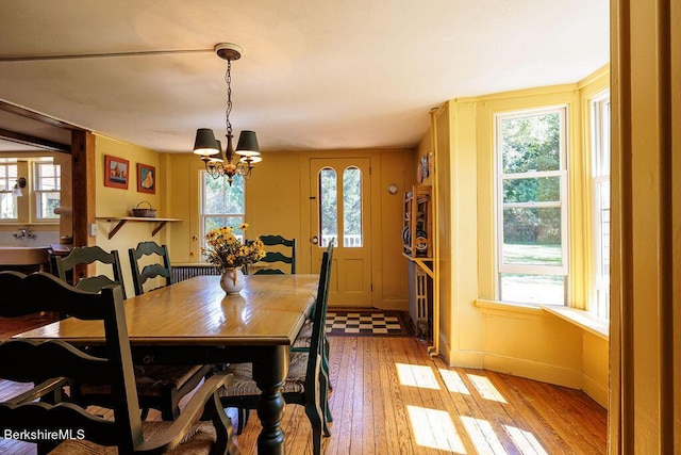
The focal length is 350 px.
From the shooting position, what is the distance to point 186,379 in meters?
1.74

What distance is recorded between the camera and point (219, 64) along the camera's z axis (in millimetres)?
2271

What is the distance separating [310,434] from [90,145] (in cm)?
383

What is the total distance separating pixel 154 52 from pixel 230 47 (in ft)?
1.57

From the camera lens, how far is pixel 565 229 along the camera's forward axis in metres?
2.62

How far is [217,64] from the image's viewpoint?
2.27m

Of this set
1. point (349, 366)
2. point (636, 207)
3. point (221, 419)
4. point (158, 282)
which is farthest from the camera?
point (158, 282)

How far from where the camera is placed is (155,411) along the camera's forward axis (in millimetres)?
2348

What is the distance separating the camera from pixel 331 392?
253 centimetres

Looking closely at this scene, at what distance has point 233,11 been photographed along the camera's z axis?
1710 mm

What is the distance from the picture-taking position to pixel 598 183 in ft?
7.89

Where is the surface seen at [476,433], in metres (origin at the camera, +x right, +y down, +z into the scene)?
(0.78, 1.18, 2.02)

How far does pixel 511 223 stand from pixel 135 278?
2828 millimetres

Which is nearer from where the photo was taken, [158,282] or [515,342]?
[515,342]

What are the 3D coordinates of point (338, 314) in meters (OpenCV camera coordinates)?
(-0.02, 1.17, 4.74)

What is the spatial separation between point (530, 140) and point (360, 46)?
5.27 feet

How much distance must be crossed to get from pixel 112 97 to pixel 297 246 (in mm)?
2845

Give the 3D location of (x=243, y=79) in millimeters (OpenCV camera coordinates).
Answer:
(-695, -1056, 2518)

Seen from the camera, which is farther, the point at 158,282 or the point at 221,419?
the point at 158,282

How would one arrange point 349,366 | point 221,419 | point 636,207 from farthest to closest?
point 349,366 > point 221,419 > point 636,207

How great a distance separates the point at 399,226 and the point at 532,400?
288 centimetres

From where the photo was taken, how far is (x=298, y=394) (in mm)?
1663

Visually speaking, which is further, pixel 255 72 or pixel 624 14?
pixel 255 72
